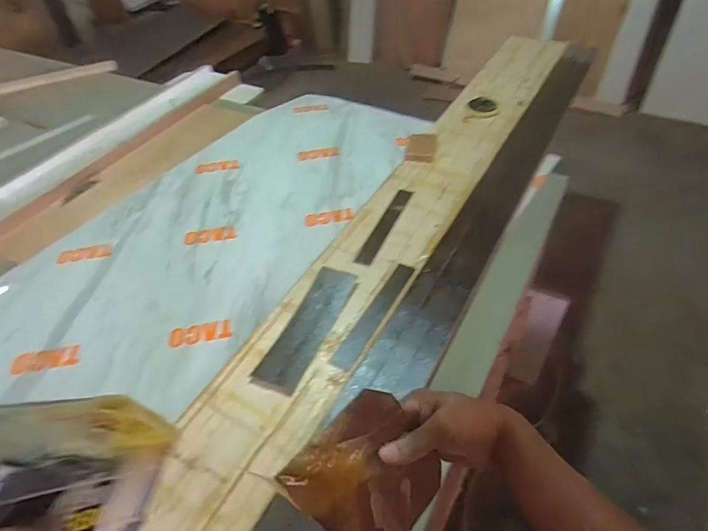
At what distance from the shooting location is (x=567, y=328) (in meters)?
1.910

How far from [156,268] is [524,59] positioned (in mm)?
1401

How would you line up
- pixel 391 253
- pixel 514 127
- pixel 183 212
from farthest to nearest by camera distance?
pixel 514 127, pixel 183 212, pixel 391 253

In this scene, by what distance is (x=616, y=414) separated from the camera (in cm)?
153.6

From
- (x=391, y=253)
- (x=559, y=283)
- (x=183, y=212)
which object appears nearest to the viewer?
(x=391, y=253)

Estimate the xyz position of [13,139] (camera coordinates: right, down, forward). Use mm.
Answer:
(-1075, -401, 1467)

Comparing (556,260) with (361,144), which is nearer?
(361,144)

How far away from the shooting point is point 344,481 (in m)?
0.409

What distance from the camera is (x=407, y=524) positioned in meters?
0.451

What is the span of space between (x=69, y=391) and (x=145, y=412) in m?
0.397

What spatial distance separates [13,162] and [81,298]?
68.8cm

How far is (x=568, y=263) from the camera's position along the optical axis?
1925 millimetres

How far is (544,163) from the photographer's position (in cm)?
115.3

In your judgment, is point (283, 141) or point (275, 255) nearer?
point (275, 255)

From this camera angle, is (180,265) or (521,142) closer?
(180,265)

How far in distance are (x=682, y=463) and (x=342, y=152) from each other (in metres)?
1.435

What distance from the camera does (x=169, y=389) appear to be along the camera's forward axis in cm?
77.5

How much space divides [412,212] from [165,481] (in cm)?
69.0

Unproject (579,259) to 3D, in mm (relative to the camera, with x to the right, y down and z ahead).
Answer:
(961, -26, 1883)

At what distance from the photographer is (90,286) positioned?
0.960 meters

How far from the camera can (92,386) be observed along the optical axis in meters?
0.781

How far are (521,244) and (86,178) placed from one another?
1.129 metres

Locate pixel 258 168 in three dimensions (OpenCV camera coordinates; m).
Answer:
(-0.263, -0.270, 1.264)
